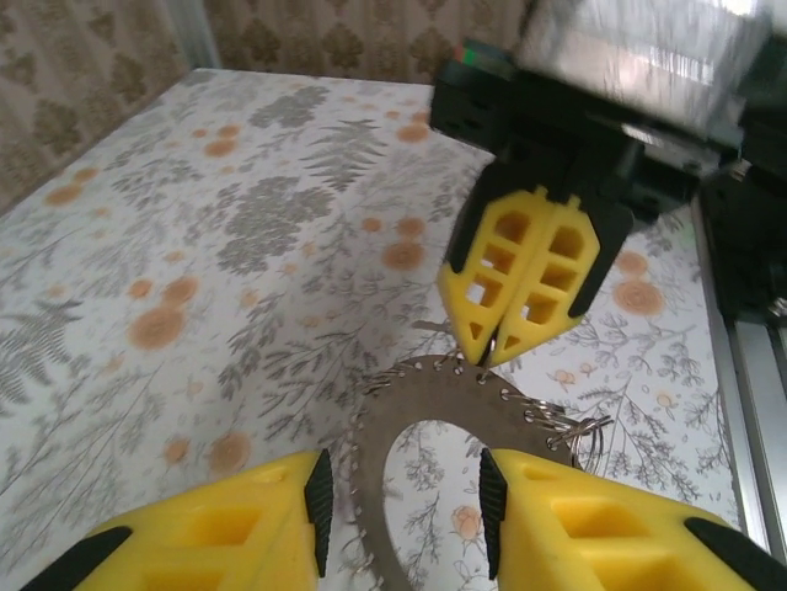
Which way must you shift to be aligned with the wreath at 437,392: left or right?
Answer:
right
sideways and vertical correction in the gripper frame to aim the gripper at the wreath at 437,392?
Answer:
14 millimetres to the right / 45 millimetres down
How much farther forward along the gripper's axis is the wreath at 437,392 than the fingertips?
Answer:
85 millimetres
